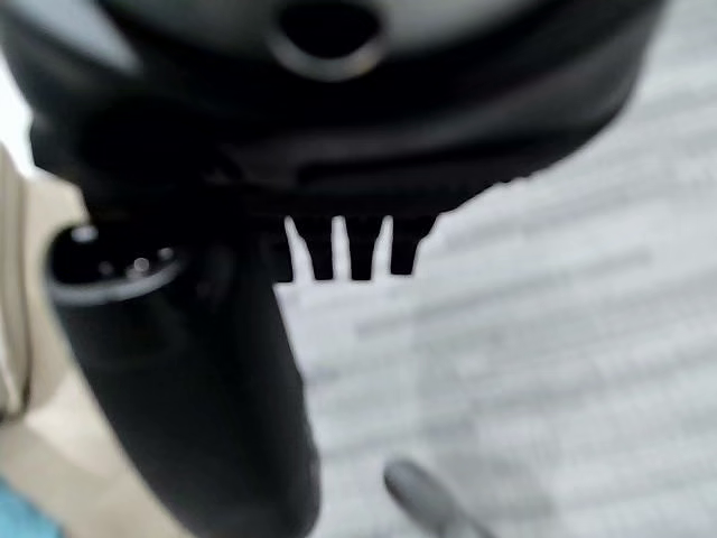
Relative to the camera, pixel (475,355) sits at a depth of 62.5cm.
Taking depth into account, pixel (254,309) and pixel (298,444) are 3.4cm apart.
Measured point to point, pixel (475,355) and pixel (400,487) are 26.2cm apart.
